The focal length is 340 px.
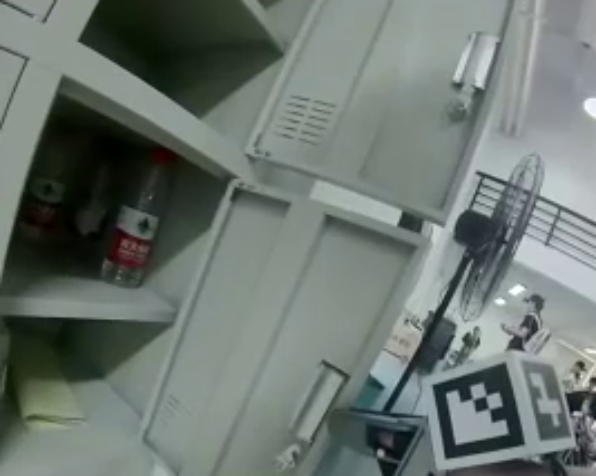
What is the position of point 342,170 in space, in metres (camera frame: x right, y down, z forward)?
(0.053, -0.080, 0.420)

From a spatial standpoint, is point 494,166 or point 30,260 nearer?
point 30,260

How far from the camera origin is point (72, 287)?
1.288 ft

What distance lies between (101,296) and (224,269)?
0.570 ft

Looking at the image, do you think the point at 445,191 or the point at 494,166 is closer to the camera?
the point at 445,191

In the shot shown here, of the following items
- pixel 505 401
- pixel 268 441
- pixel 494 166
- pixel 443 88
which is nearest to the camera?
pixel 505 401

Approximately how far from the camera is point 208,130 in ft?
1.254

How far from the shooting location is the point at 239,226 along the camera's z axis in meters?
0.443

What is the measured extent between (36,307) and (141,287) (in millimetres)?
238

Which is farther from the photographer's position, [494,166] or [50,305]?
[494,166]

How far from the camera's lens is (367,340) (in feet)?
1.151

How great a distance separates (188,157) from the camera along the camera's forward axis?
40.2 centimetres

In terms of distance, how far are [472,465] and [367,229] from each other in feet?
0.840

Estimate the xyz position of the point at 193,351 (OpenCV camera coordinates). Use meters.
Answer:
(-0.145, 0.153, 0.433)

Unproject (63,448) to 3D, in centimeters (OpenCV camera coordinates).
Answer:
(-31.9, 26.6, 32.5)

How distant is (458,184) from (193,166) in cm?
37.9

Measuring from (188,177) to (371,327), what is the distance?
1.209ft

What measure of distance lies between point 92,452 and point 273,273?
0.359 meters

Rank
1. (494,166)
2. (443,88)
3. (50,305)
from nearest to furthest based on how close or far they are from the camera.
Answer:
1. (50,305)
2. (443,88)
3. (494,166)

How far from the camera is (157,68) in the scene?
2.168ft

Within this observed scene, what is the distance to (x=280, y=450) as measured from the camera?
0.350 metres

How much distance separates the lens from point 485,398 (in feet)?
0.587

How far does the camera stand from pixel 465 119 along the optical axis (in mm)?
401
